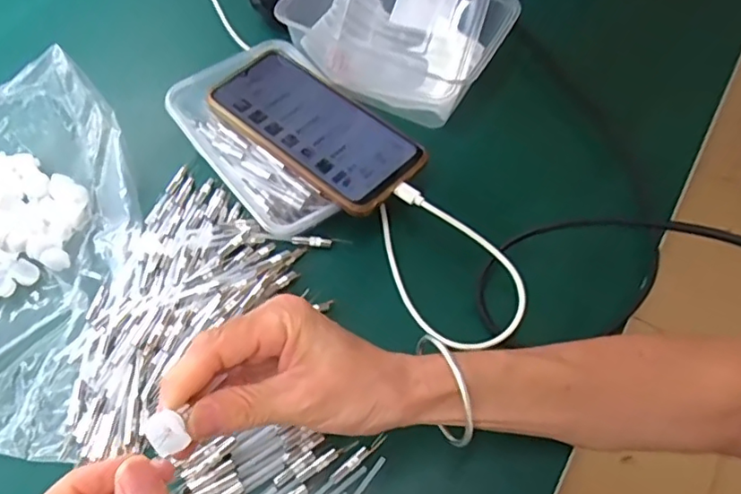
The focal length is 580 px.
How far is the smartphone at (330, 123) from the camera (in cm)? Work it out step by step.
Opposite edges: (230, 75), (395, 188)
Real size across the line of sight ≈ 14.8 cm
Size in the image = sqrt((395 - 230)^2 + (188 - 75)^2) = 200 px
Depth = focal length * real size / size in the image = 580 * 14.8 / 200 = 42.9 cm
